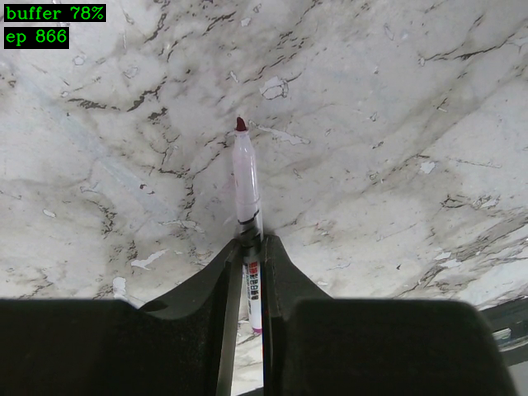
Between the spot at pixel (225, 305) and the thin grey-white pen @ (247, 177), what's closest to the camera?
The spot at pixel (225, 305).
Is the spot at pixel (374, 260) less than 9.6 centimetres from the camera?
No.
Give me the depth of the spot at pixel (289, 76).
10.1 centimetres.
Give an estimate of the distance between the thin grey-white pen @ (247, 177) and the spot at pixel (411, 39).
7.0 centimetres.
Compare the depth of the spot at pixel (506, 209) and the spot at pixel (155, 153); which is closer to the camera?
The spot at pixel (155, 153).
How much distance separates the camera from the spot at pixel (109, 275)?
15.4 centimetres.
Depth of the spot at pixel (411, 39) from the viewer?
9.8 centimetres.
